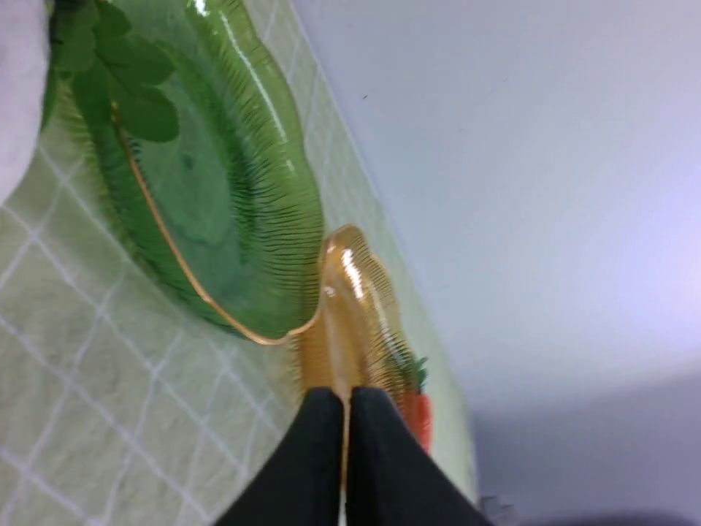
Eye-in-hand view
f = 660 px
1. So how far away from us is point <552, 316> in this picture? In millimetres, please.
1037
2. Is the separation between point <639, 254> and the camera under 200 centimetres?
yes
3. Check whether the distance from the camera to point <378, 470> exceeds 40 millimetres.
yes
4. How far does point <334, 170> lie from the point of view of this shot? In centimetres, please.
71.8
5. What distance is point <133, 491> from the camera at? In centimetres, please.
29.2
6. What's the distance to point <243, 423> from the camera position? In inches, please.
15.6
